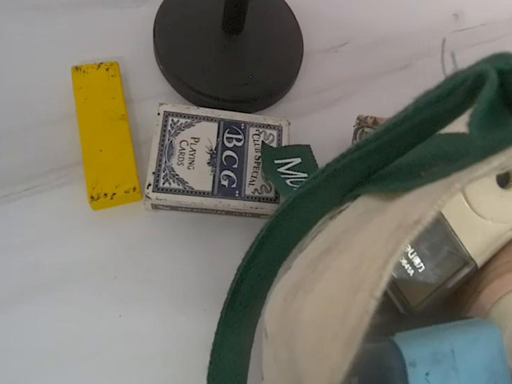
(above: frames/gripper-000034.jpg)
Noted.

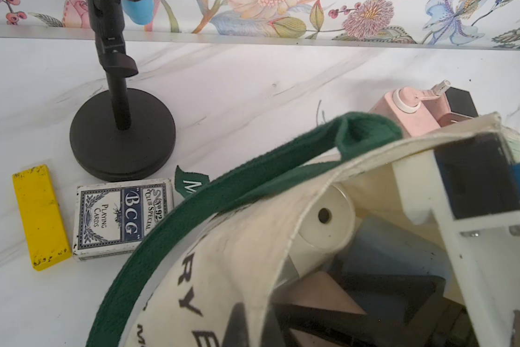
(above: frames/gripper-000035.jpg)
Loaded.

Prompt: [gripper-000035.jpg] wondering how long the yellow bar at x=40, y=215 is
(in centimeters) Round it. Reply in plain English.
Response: Around 9 cm, longest side.

